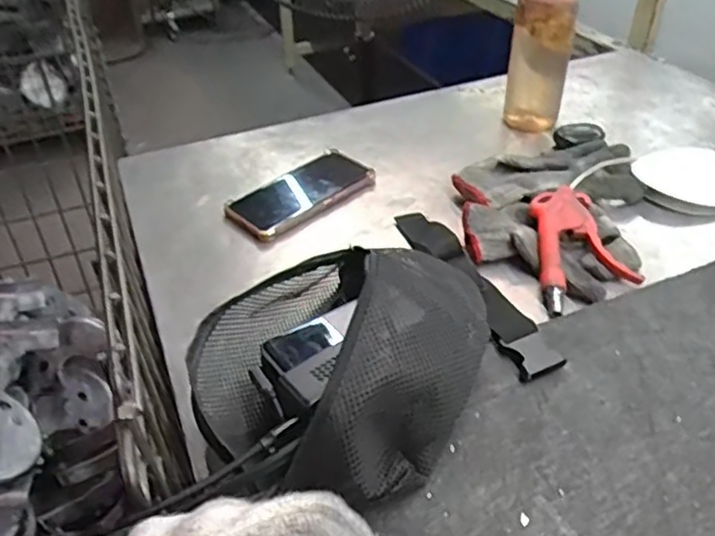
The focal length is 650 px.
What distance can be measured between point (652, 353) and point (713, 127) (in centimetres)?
46.7

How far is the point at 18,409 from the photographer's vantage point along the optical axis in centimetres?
95.0

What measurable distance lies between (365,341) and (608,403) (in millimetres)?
203

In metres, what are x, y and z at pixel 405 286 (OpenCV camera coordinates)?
(0.037, 0.014, 0.506)

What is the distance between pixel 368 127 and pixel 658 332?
0.47 meters

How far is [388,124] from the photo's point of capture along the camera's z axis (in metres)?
0.89

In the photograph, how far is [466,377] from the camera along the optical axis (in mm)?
465

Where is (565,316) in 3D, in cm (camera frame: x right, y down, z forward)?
(18.1, 4.2, 56.9)

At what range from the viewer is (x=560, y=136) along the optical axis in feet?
2.66

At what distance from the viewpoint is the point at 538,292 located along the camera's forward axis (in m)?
0.60

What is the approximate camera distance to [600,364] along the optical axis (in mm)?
527

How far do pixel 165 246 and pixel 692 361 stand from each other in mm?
490

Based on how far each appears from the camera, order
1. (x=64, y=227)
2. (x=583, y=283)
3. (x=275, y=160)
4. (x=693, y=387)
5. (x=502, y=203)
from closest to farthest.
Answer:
1. (x=693, y=387)
2. (x=583, y=283)
3. (x=502, y=203)
4. (x=275, y=160)
5. (x=64, y=227)

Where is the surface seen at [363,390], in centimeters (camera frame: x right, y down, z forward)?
(0.4, 7.8, 41.6)

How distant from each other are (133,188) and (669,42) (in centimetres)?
136.0

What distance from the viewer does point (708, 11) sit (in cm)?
154.6

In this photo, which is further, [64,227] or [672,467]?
[64,227]

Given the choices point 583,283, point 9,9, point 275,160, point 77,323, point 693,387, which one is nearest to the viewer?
point 693,387

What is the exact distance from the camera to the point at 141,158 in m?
0.81

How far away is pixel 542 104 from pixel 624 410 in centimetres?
47.6

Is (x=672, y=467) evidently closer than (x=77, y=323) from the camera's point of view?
Yes

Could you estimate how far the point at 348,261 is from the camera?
0.61 meters

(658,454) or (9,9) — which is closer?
(658,454)
